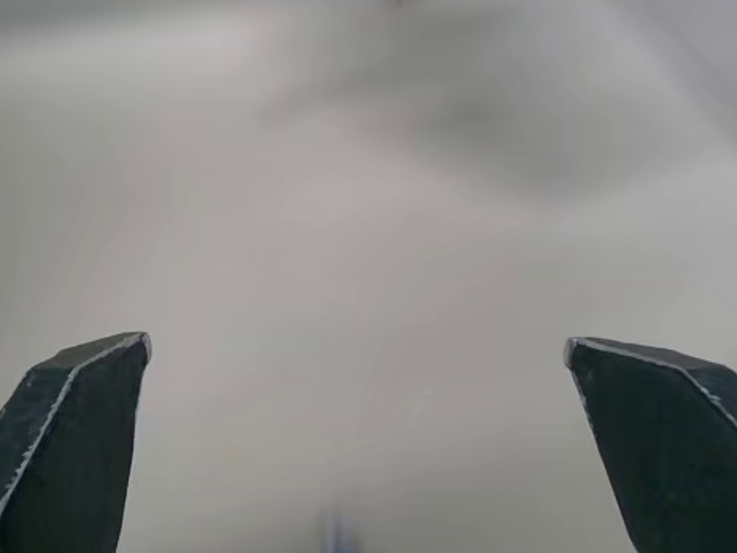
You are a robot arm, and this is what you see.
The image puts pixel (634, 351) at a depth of 9.0 cm.
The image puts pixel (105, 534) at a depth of 7.5 cm.
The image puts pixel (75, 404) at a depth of 6.9 cm.
